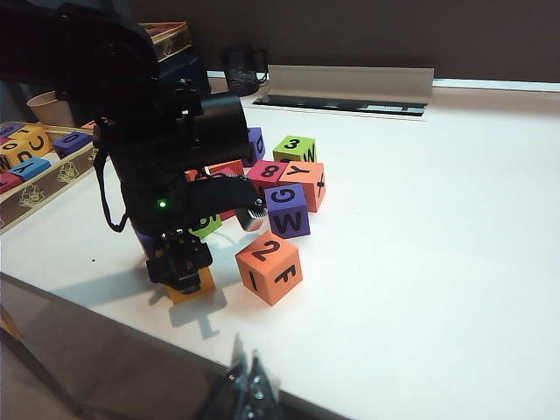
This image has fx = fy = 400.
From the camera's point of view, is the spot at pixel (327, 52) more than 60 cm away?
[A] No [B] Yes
[B]
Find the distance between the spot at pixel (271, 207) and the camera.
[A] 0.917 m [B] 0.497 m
[B]
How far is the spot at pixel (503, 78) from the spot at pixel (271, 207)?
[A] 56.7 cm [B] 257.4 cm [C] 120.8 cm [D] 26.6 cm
[A]
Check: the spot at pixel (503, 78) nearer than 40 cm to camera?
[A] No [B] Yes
[A]
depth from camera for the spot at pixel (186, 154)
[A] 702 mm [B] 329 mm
[B]
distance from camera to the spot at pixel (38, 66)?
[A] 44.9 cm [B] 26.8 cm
[B]
